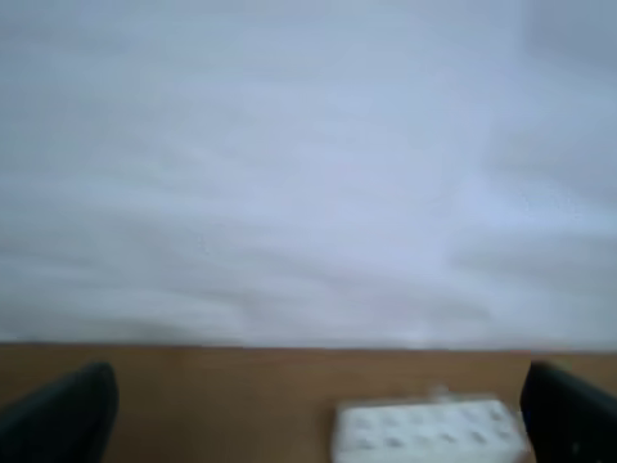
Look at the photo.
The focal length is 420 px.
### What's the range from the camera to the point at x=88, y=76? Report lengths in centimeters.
37.5 centimeters.

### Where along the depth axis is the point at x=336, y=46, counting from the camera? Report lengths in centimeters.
37.1 centimeters.

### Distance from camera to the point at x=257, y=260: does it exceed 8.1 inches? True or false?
True.

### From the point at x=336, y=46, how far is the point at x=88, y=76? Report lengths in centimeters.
22.4 centimeters.

